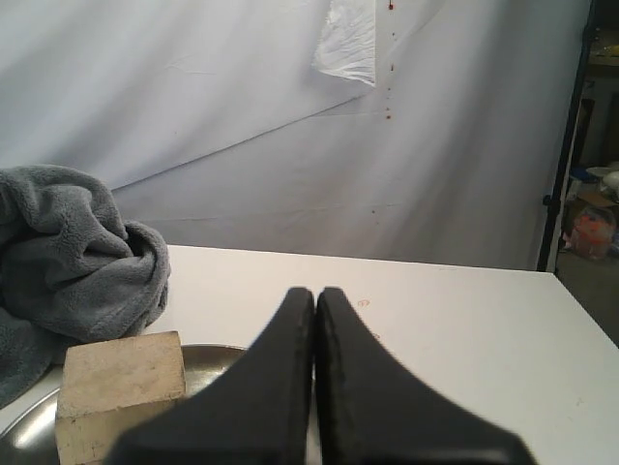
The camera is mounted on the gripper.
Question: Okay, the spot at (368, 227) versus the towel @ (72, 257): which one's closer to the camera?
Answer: The towel @ (72, 257)

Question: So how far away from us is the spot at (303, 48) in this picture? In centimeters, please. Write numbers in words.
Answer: One hundred fourteen centimetres

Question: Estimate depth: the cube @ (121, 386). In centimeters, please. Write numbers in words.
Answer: Thirty-two centimetres

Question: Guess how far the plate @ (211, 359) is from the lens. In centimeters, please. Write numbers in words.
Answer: Forty-six centimetres

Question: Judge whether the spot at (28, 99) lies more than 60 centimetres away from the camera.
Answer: Yes

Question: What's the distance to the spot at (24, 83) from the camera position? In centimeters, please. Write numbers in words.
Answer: One hundred twelve centimetres

